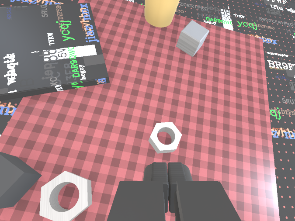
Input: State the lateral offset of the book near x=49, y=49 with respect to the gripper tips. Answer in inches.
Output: Left by 5.6 inches
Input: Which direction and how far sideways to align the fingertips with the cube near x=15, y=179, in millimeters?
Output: Left by 123 millimeters
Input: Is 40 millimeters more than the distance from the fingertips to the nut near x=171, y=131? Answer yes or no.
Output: No
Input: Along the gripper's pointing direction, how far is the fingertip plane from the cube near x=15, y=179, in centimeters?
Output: 1.8 centimeters
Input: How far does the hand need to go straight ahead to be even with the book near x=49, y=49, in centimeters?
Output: 13.0 centimeters
